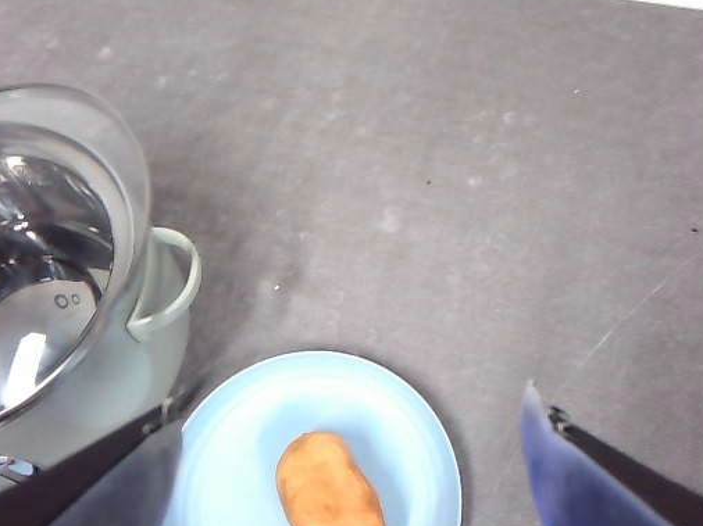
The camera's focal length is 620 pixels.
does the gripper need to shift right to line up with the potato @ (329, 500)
No.
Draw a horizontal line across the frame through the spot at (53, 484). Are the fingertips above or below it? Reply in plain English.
The fingertips appear above the spot at (53, 484) in the frame.
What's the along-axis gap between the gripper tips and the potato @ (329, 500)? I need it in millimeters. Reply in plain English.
In the gripper's forward direction, the gap from the tips to the potato @ (329, 500) measures 194 millimeters.
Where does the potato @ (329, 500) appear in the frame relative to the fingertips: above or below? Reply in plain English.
In the frame, the potato @ (329, 500) is below the fingertips.
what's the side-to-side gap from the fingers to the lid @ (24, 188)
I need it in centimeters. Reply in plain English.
The side-to-side move that centers the gripper on the lid @ (24, 188) is 22.9 centimeters to the left.
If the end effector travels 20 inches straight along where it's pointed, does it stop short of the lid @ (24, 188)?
No.
